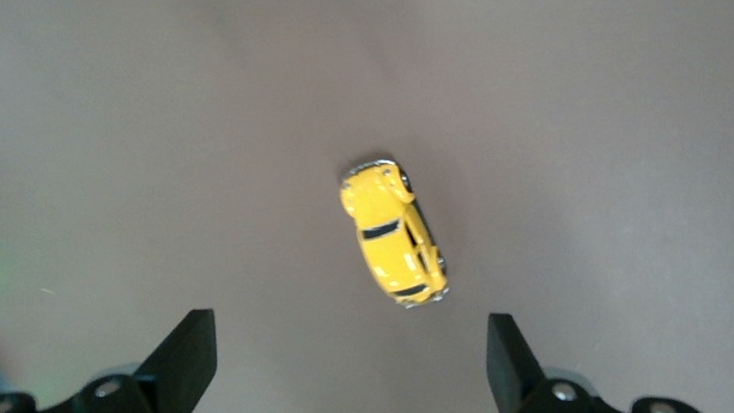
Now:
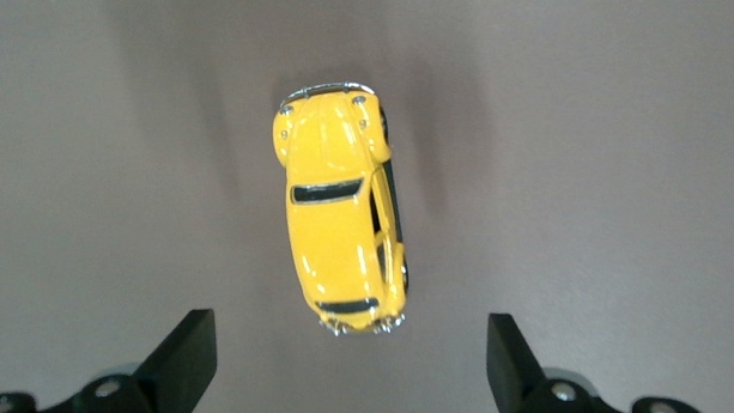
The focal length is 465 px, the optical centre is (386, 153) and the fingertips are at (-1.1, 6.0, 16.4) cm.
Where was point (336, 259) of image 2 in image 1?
[394, 266]
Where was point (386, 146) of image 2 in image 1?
[409, 193]
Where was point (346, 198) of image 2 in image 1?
[392, 231]
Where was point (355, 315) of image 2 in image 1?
[416, 294]
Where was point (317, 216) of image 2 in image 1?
[379, 244]
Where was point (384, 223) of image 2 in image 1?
[419, 239]
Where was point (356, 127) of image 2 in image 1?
[388, 188]
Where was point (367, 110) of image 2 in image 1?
[392, 177]
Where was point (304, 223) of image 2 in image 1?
[372, 249]
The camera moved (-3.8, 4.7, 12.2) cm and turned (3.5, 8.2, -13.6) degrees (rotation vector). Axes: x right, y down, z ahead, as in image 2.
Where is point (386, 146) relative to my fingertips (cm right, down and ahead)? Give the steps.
In image 1: (409, 193)
Lens distortion: small
Corrected for the turn = (409, 193) rotated by (-3.5, -8.2, 13.6) degrees = (329, 218)
Shift in y = 218 − 146 = 72 px
Pixels from centre = 218 − 153 = 65 px
Depth = (focal length × move down − pixels from centre × move ahead) ÷ shift = (465 × 4.7 − 65 × 12.2) ÷ 72 = (2185.5 − 793) ÷ 72 = 1392.5 ÷ 72 = 19.3 cm
Right of the camera = (x − centre x) × depth ÷ focal length = (386 − 386) × 19.3 ÷ 465 = 0.0 cm
Down from the camera = (y − centre y) × depth ÷ focal length = (146 − 153) × 19.3 ÷ 465 = -0.3 cm
Offset = (right, down, depth) − fingertips = (0.0, -0.3, 19.3) − (-1.1, 6.0, 16.4) = (1.1, -6.3, 2.9) cm
Would the fingertips close on that exact spot? no
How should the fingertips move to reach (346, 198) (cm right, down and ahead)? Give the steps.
In image 1: (392, 231)
Lens distortion: small
Corrected for the turn = (392, 231) rotated by (-3.5, -8.2, 13.6) degrees = (303, 253)
Shift in y = 253 − 198 = 55 px
Pixels from centre = 253 − 153 = 100 px
Depth = (focal length × move down − pixels from centre × move ahead) ÷ shift = (465 × 4.7 − 100 × 12.2) ÷ 55 = (2185.5 − 1220) ÷ 55 = 965.5 ÷ 55 = 17.6 cm
Right of the camera = (x − centre x) × depth ÷ focal length = (346 − 386) × 17.6 ÷ 465 = -1.5 cm
Down from the camera = (y − centre y) × depth ÷ focal length = (198 − 153) × 17.6 ÷ 465 = 1.7 cm
Offset = (right, down, depth) − fingertips = (-1.5, 1.7, 17.6) − (-1.1, 6.0, 16.4) = (-0.4, -4.3, 1.2) cm
Would the fingertips close on that exact spot? no
